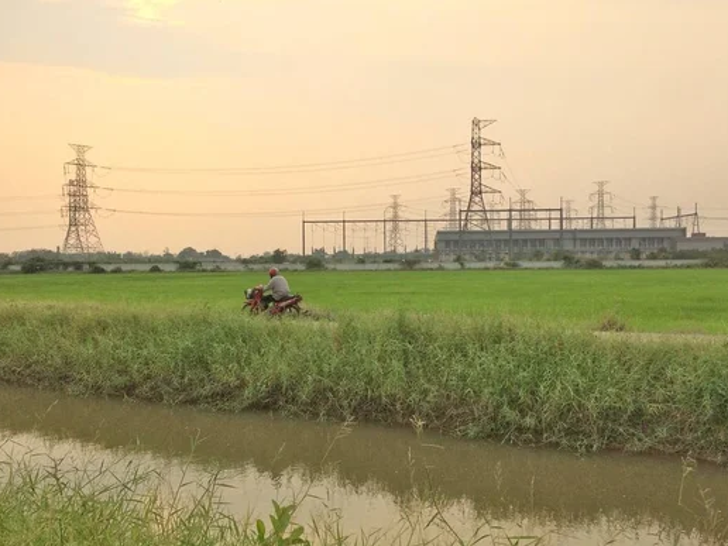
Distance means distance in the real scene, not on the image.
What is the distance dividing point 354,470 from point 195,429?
3081 mm

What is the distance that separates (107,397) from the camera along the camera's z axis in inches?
446

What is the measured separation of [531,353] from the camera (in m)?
9.38

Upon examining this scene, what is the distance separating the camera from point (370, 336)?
1085cm

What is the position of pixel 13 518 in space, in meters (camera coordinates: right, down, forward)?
(-2.34, 1.64, 3.97)

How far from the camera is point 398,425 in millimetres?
9304

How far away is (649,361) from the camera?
9027 millimetres

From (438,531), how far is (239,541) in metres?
2.28

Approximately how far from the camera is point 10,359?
12.9 meters

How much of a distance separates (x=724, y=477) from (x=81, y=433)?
887 centimetres

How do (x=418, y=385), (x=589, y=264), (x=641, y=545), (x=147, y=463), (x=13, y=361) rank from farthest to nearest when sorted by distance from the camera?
1. (x=589, y=264)
2. (x=13, y=361)
3. (x=418, y=385)
4. (x=147, y=463)
5. (x=641, y=545)

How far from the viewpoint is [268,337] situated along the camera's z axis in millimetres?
11602

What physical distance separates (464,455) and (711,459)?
310 cm

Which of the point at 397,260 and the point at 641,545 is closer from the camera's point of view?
the point at 641,545

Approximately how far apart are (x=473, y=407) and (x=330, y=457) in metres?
2.32

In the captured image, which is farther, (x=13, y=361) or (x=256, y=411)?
(x=13, y=361)

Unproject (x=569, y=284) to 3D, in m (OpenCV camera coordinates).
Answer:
(11.09, 0.62, 32.48)

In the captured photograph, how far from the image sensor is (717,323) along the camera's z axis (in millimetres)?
14426

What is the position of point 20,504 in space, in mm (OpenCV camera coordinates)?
(-2474, 1667, 4277)

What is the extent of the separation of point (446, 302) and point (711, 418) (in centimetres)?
1373

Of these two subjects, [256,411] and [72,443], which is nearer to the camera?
[72,443]

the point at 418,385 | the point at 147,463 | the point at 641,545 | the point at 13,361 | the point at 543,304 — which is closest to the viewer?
the point at 641,545

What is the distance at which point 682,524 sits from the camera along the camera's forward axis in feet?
19.7
